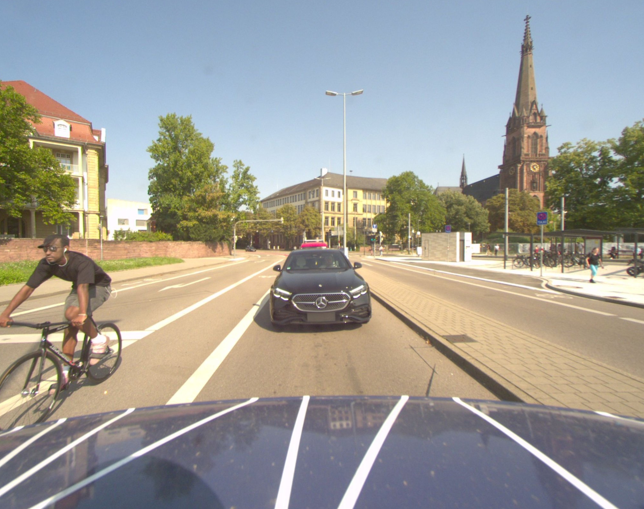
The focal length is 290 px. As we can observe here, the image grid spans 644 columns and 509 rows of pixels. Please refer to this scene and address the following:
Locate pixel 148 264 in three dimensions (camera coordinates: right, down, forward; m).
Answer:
(-13.35, 0.79, 21.59)

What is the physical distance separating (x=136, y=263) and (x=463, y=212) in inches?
2868

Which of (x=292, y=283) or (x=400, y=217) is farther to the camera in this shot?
(x=400, y=217)

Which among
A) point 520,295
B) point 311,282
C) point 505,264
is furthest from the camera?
point 505,264

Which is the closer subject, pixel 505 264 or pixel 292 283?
pixel 292 283

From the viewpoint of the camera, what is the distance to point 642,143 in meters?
43.7

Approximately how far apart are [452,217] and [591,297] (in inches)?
2800

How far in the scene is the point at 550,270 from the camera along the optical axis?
65.7 feet

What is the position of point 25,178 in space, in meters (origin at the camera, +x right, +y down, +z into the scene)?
(-25.95, -6.63, 23.89)

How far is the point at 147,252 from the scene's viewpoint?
32389 mm

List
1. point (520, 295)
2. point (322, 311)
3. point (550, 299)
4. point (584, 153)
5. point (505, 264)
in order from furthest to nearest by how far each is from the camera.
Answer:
point (584, 153), point (505, 264), point (520, 295), point (550, 299), point (322, 311)

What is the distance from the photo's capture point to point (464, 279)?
14.9m

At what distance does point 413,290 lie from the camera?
1053 cm

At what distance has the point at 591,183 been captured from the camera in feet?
166

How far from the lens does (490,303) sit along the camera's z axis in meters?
8.48

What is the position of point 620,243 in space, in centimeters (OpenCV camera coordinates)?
(3718, -134, 3877)

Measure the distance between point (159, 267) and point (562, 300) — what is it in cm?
2373

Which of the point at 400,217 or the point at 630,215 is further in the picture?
the point at 400,217

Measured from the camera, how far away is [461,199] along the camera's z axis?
75.4m

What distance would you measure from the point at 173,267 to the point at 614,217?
219ft

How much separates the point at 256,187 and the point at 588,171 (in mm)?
60985

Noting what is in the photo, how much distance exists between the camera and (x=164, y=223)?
56.9 metres

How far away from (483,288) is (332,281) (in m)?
8.41
